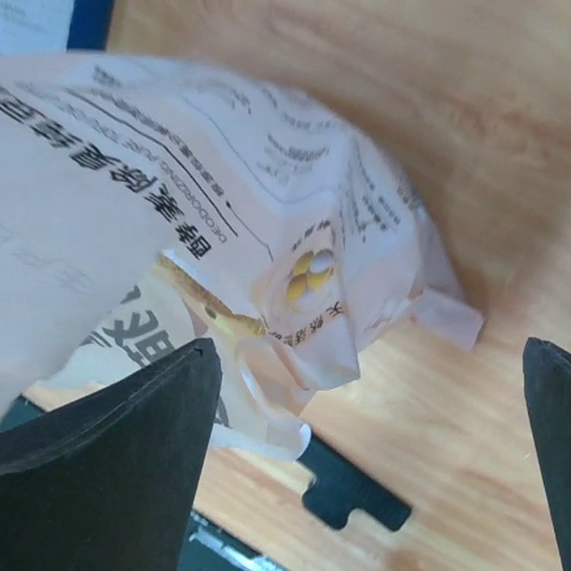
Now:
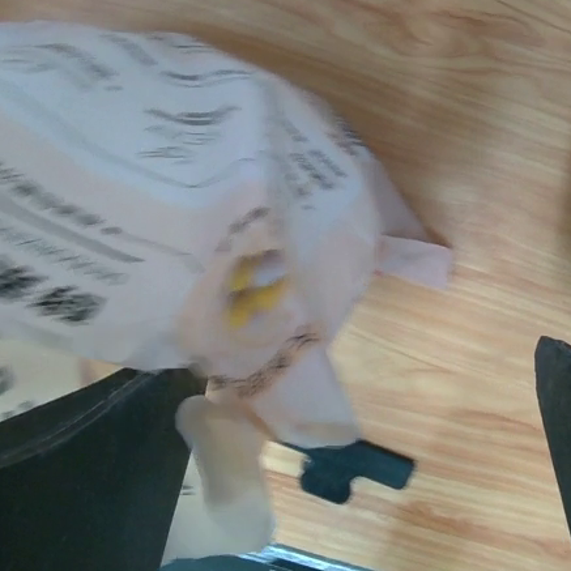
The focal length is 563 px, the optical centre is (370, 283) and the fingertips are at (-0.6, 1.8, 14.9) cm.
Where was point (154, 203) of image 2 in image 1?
[257, 205]
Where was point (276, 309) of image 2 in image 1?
[321, 288]
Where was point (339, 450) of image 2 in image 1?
[344, 474]
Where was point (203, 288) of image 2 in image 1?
[276, 269]
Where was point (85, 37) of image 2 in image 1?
[234, 82]
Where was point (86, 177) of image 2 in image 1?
[221, 161]
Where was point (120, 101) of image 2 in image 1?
[251, 122]
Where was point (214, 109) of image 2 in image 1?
[313, 149]
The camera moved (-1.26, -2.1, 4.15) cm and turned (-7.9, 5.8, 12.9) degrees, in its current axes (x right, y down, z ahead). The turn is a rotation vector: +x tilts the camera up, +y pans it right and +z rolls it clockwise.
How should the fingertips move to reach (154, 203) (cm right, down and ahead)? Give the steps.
Match in image 1: (257, 205)
Lens distortion: small
Without the rotation = (257, 205) rotated by (7.9, -5.8, -12.9) degrees = (168, 157)
Disparity in y = 157 − 203 = -46 px
Pixels from centre = 157 − 283 = -126 px
Depth = (focal length × move down − pixels from centre × move ahead) / disparity = (563 × (-2.1) − (-126) × 4.15) / (-46) = (-1182.3 − (-522.9)) / (-46) = -659.4 / (-46) = 14.3 cm
Right of the camera = (x − centre x) × depth / focal length = (154 − 370) × 14.3 / 563 = -5.5 cm
Down from the camera = (y − centre y) × depth / focal length = (203 − 283) × 14.3 / 563 = -2.0 cm
Offset = (right, down, depth) − fingertips = (-5.5, -2.0, 14.3) − (-0.6, 1.8, 14.9) = (-4.9, -3.8, -0.6) cm
Is that point where the fingertips would close? no
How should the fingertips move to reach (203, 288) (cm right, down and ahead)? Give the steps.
Match in image 1: (276, 269)
Lens distortion: small
Without the rotation = (276, 269) rotated by (7.9, -5.8, -12.9) degrees = (206, 219)
Disparity in y = 219 − 288 = -69 px
Pixels from centre = 219 − 283 = -64 px
Depth = (focal length × move down − pixels from centre × move ahead) / disparity = (563 × (-2.1) − (-64) × 4.15) / (-69) = (-1182.3 − (-265.6)) / (-69) = -916.7 / (-69) = 13.3 cm
Right of the camera = (x − centre x) × depth / focal length = (203 − 370) × 13.3 / 563 = -3.9 cm
Down from the camera = (y − centre y) × depth / focal length = (288 − 283) × 13.3 / 563 = 0.1 cm
Offset = (right, down, depth) − fingertips = (-3.9, 0.1, 13.3) − (-0.6, 1.8, 14.9) = (-3.3, -1.7, -1.6) cm
Is that point where the fingertips would close? no
